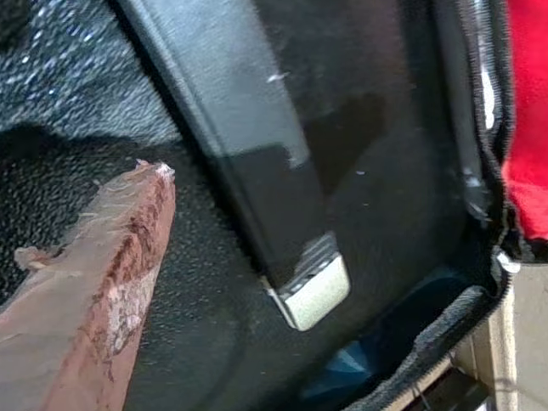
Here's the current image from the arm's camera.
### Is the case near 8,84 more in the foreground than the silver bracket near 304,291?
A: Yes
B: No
A

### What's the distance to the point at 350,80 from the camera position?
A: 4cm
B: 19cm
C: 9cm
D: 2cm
B

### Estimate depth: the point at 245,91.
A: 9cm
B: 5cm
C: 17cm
C

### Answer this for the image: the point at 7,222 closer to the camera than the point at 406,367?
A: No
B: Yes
B

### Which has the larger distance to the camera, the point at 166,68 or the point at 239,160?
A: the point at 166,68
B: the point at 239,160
B

